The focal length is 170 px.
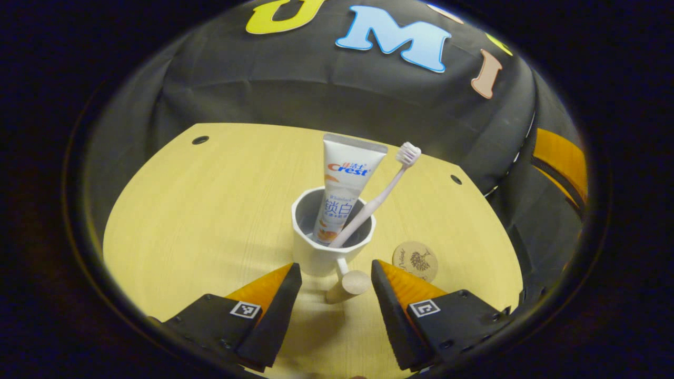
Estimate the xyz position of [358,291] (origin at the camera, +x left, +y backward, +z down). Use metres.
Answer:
(-0.019, -0.123, 0.096)

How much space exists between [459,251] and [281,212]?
407 mm

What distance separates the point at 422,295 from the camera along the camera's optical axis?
8.0 cm

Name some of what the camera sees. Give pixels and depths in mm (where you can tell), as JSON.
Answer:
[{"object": "pink toothbrush", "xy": [377, 203]}, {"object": "round coaster", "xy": [415, 260], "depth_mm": 262}, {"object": "wooden desktop", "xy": [211, 210], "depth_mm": 249}, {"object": "toothpaste tube", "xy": [347, 179]}, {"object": "white cup", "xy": [316, 253]}]

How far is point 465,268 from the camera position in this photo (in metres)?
0.263

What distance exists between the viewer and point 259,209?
280mm

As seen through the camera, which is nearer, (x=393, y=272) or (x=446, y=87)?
(x=393, y=272)

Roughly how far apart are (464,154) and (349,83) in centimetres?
62.8

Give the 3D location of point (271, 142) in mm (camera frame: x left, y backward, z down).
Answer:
(197, -466, -179)

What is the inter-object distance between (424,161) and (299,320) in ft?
2.281

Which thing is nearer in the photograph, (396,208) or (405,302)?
(405,302)

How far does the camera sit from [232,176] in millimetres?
326

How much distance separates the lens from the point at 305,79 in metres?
0.451

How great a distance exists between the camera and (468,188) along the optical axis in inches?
21.63

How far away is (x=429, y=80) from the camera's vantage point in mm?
411

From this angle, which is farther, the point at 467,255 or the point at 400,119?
the point at 400,119

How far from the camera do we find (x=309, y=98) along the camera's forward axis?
50.5 cm

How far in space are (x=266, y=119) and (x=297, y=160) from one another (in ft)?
1.067
